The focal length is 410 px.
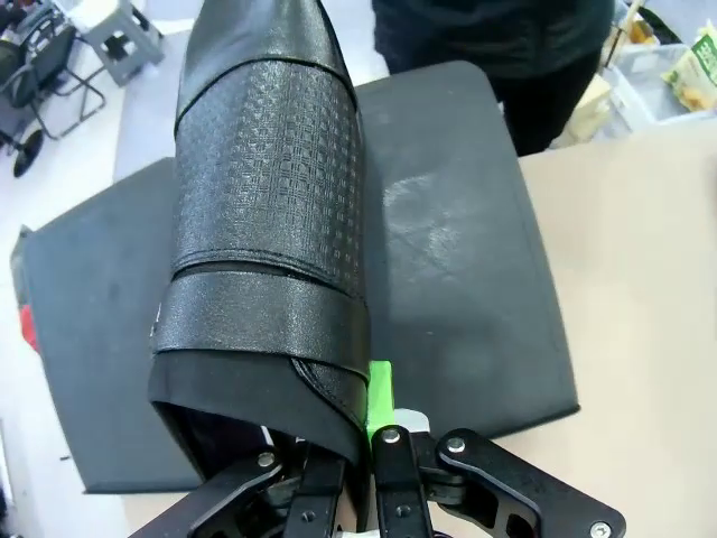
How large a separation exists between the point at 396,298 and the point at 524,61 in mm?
342

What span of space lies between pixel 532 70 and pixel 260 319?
464 mm

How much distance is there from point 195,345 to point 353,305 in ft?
0.144

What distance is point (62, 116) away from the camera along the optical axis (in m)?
1.966

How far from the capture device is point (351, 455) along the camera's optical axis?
0.322 ft

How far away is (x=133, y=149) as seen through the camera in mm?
1683

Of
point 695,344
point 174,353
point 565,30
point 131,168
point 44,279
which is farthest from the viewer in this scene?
point 131,168

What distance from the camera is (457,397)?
0.248 meters

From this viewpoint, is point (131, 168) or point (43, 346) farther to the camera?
point (131, 168)

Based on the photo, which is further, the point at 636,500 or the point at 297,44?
the point at 636,500

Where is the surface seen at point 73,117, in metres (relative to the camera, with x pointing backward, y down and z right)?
(-1.921, -0.979, -1.770)

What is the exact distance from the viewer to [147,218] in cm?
27.8

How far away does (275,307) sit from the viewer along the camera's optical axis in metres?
0.097

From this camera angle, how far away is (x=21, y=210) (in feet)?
6.005

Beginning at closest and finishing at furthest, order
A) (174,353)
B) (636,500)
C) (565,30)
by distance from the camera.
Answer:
(174,353) < (636,500) < (565,30)

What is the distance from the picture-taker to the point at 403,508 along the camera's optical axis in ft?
0.249

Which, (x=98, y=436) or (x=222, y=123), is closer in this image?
(x=222, y=123)

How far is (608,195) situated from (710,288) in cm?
14.0

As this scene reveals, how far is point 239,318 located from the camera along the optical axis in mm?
94

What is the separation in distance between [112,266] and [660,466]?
0.491m

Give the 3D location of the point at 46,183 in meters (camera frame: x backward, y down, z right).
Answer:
(-1.815, -0.539, -1.827)

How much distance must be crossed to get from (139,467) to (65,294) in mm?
164

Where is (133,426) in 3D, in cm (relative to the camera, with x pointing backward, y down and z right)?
(-27.8, 12.2, -18.4)
